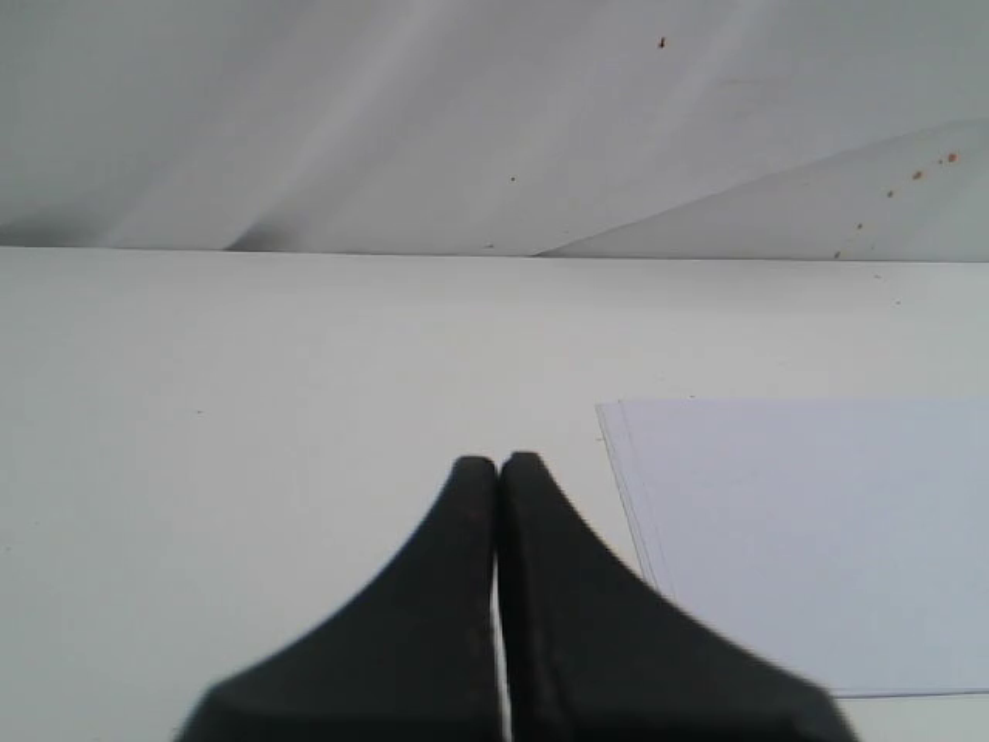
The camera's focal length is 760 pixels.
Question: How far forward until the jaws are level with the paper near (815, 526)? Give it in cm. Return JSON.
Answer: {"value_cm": 24.7}

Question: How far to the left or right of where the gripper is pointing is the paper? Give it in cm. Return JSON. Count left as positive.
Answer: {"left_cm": -17.1}

